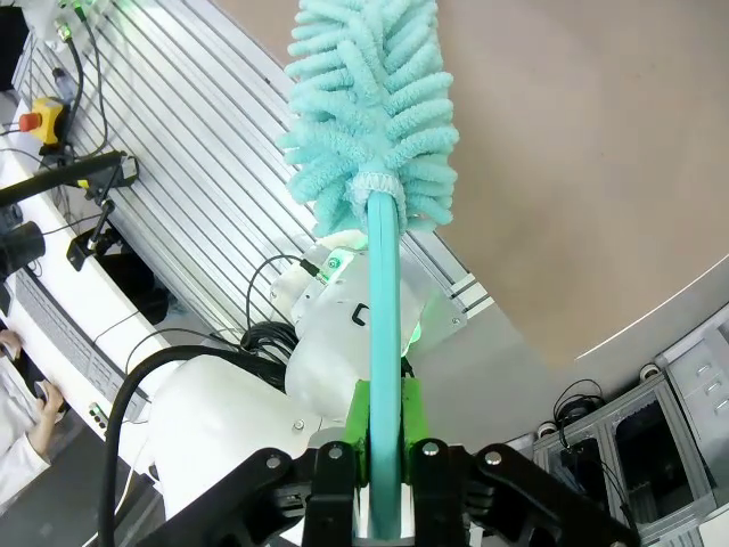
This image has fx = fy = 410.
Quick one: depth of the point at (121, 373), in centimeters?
Depth: 73.8 cm.
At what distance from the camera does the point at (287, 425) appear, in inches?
That's 12.3 in.
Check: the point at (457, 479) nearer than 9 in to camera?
yes
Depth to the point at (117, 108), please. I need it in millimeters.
Around 598 mm.
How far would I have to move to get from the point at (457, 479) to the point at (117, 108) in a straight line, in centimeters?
Just about 77.1 cm.
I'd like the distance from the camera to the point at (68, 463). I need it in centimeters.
The point at (68, 463) sits about 178.7 cm away.
